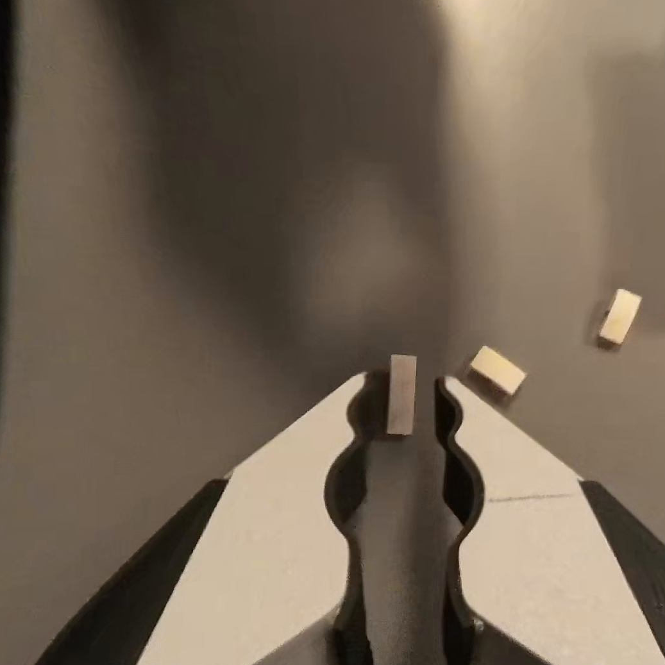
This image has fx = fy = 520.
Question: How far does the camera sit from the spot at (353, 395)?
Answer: Its depth is about 12.2 cm.

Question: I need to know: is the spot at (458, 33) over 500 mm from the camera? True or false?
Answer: False

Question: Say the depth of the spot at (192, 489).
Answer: The depth is 16.4 cm.

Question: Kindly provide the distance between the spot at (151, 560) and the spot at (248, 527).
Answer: Looks like 1.5 cm.

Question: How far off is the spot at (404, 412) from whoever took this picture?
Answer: About 16.4 cm.

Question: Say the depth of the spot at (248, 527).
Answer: The depth is 8.4 cm.

